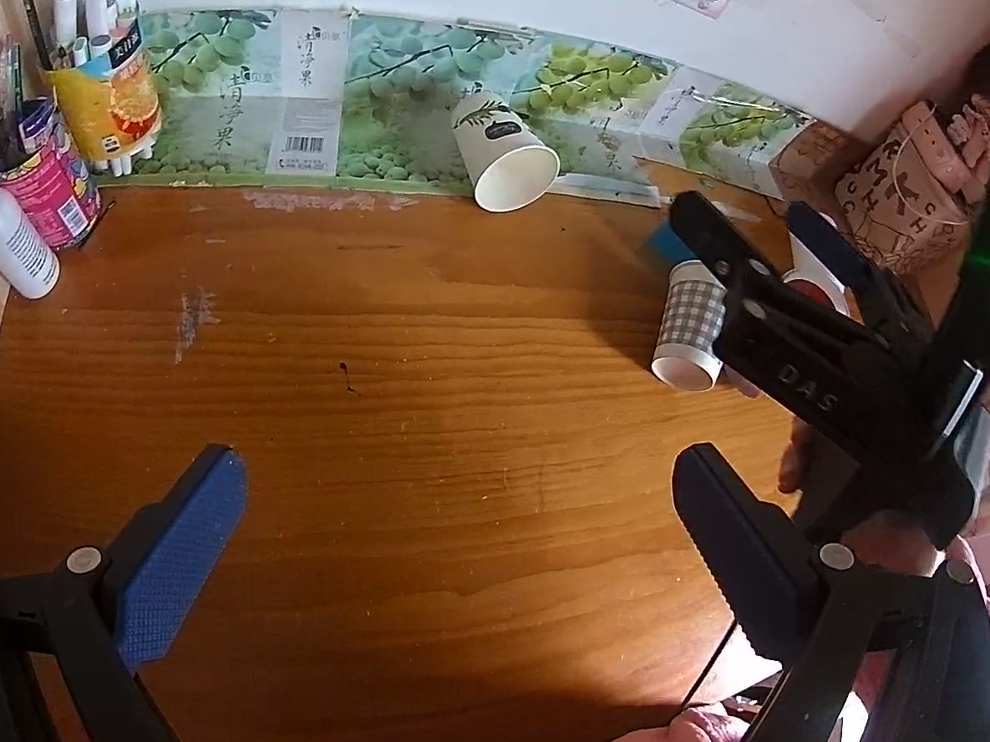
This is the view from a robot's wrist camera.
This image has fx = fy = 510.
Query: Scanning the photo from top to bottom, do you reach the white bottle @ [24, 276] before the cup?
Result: no
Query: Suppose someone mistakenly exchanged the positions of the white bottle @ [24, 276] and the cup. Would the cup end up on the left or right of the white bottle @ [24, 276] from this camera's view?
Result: left
